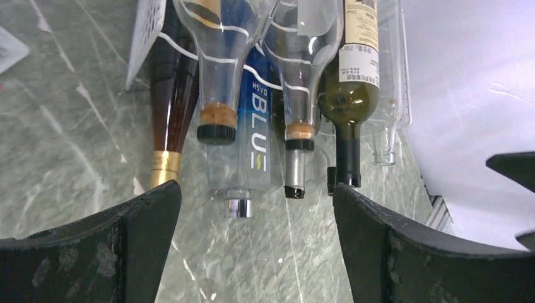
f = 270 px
- Does the black cap at (214,134) miss out on being the less distant of it and the dark green bottle at (348,101) from the lens?
= no
- Applying a synthetic depth-of-field filter focused right near the lens, which would lose more detail, the dark green bottle at (348,101) or the black cap at (214,134)?
= the dark green bottle
- Would it be false to say the black cap at (214,134) is to the right of the dark green bottle at (348,101) from the camera's view?
= yes
- A robot computes the horizontal offset from the dark green bottle at (348,101) to the black cap at (214,134) in image pixels, with x increasing rightward. Is that offset negative or positive?
= negative
